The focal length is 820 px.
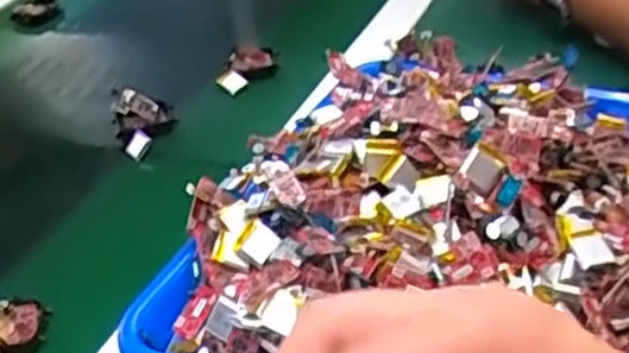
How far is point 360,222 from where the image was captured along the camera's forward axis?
0.427 metres

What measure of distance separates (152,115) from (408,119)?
25.6 cm

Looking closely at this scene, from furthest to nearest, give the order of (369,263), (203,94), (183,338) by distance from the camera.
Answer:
(203,94) → (183,338) → (369,263)

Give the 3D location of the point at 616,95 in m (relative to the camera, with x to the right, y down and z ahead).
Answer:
(0.204, -0.054, 0.555)

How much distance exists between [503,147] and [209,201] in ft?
0.531

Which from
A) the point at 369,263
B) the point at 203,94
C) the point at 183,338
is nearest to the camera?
the point at 369,263

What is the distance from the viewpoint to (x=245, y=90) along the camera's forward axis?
2.213ft

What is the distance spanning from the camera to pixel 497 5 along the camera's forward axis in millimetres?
794

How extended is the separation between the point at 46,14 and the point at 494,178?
22.89 inches

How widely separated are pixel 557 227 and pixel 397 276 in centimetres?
9.2

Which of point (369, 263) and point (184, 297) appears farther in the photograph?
point (184, 297)

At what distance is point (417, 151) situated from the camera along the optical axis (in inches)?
17.33

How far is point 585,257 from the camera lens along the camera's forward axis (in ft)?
1.319

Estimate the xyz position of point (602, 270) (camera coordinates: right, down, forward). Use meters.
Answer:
(0.140, 0.046, 0.397)

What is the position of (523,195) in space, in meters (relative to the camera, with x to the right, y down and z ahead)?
(0.103, 0.010, 0.404)

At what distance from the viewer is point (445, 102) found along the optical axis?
19.74 inches

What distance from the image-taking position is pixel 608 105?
1.810 feet

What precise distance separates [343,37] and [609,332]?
3.427 feet

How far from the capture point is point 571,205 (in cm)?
41.9

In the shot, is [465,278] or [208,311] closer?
[465,278]

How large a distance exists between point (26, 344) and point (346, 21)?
0.965 m

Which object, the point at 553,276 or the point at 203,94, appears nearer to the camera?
the point at 553,276

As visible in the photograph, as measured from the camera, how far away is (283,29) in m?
1.416
